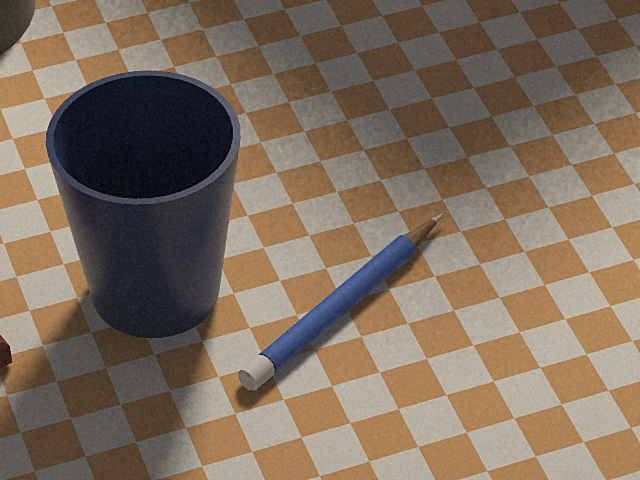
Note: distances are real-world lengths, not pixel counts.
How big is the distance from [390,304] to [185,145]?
10.8 cm

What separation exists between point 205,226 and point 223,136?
0.04m

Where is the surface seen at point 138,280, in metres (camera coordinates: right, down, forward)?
(-0.072, 0.016, 0.901)

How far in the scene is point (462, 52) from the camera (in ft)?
3.47

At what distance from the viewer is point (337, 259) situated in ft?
3.17

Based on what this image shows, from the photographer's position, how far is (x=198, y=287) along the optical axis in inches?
36.13

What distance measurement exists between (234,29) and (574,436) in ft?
0.93

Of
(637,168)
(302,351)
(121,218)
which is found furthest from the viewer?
(637,168)

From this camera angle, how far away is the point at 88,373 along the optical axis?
3.020ft

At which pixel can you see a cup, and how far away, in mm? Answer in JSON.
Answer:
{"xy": [142, 155], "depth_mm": 937}

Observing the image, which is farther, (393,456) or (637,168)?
(637,168)

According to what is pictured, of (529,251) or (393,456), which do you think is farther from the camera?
(529,251)

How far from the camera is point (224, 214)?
0.90 metres

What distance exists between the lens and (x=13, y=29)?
1056mm

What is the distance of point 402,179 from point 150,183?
119mm

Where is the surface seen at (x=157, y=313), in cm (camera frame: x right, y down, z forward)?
(-6.6, 3.0, 92.0)

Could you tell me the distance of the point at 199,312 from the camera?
3.060ft

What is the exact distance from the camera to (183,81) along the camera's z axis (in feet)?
2.99
